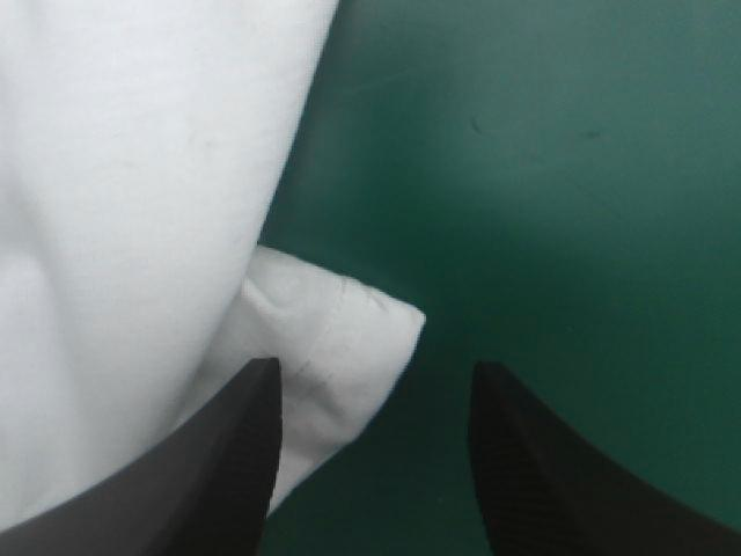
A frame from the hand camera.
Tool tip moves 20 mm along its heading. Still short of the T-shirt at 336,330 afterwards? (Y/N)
N
